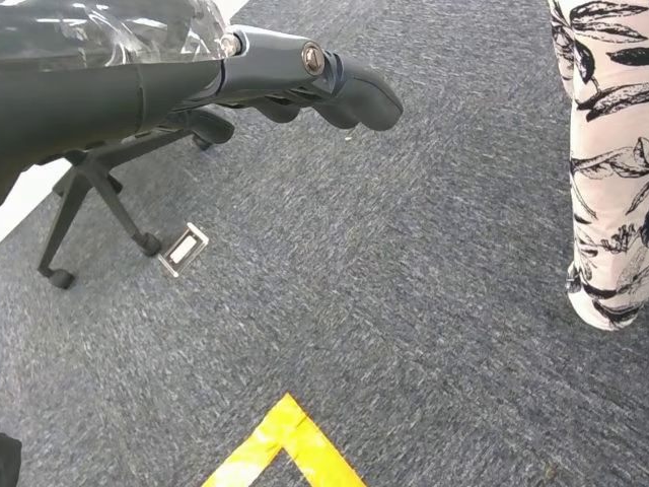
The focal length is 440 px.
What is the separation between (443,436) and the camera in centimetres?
41.9

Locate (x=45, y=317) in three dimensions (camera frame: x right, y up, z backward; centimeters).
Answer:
(-51.7, -13.6, -76.6)

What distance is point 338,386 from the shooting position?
0.48 metres

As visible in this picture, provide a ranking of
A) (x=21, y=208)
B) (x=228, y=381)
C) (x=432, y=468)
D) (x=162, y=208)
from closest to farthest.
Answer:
1. (x=432, y=468)
2. (x=228, y=381)
3. (x=162, y=208)
4. (x=21, y=208)

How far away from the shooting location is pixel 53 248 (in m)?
0.79

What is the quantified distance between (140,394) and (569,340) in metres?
0.53

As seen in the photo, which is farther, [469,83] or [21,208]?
[21,208]

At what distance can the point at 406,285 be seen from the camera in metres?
0.50

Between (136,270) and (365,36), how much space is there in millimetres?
553

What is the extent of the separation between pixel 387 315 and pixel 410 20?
0.49m

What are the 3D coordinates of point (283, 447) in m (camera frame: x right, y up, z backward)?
(-0.046, -0.224, -0.477)

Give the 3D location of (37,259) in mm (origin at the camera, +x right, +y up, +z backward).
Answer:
(-607, -33, -872)

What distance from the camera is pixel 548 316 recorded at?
0.43 meters

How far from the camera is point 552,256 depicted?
45.8cm

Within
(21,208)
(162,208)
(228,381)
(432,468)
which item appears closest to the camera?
(432,468)

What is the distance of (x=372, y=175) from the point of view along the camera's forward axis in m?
0.59

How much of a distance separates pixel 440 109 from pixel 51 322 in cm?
74.2

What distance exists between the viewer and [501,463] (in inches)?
15.46

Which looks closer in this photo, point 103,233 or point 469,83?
point 469,83

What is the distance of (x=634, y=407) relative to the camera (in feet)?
1.24

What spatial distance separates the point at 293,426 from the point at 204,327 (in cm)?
19.7

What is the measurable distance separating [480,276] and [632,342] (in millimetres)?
138

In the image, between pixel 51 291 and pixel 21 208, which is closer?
pixel 51 291
